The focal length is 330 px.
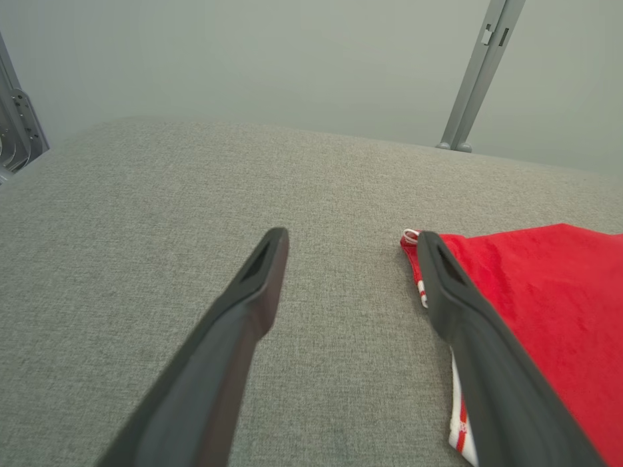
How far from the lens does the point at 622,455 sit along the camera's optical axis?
0.151 metres

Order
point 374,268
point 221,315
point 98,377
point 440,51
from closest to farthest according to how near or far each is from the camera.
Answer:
1. point 221,315
2. point 98,377
3. point 374,268
4. point 440,51

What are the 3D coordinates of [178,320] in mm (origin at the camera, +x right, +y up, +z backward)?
(-79, -52, -204)

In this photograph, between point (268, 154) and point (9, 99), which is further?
point (9, 99)

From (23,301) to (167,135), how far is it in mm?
223

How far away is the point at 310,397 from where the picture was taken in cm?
17.7

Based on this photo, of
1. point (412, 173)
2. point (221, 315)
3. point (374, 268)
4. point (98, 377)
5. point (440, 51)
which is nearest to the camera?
point (221, 315)

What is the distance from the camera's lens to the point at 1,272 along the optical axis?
0.227 meters

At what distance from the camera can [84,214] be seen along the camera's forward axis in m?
0.268

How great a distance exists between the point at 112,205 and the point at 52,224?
0.043m

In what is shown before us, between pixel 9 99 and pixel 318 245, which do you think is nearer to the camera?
pixel 318 245

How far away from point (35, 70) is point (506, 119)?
1.001m

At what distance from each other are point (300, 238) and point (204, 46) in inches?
21.71

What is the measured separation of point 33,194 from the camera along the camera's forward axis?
0.290 meters

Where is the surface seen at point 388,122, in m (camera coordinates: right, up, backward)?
(0.176, 0.251, -0.713)

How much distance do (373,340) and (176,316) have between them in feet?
0.396

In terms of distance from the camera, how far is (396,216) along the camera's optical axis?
28.9cm

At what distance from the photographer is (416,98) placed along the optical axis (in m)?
0.673

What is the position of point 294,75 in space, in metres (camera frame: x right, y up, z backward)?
(-0.033, 0.324, -0.658)

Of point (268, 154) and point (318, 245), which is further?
point (268, 154)

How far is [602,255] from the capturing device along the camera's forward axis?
0.238 metres

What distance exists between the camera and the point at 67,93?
69.6cm

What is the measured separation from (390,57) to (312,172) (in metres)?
0.436
